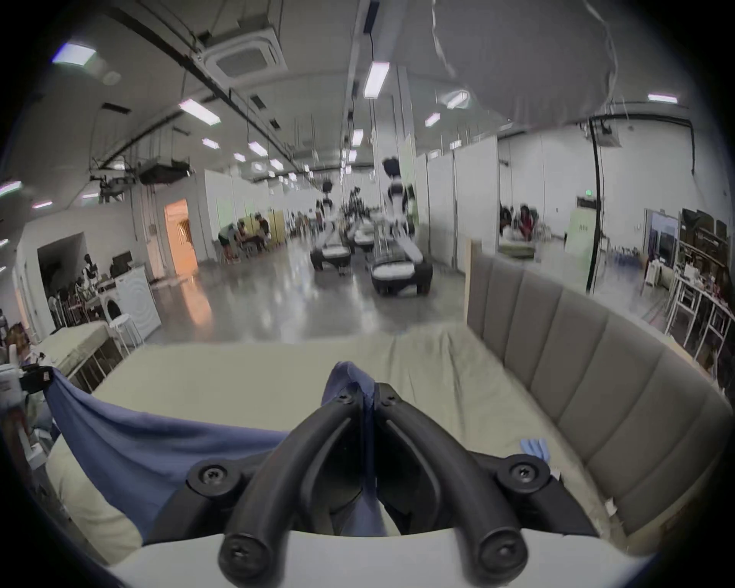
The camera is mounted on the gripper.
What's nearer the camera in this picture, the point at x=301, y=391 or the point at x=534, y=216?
point at x=301, y=391
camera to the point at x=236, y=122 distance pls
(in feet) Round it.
17
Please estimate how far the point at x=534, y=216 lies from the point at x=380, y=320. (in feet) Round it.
15
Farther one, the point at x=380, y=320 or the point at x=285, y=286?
point at x=285, y=286
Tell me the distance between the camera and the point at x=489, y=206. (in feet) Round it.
7
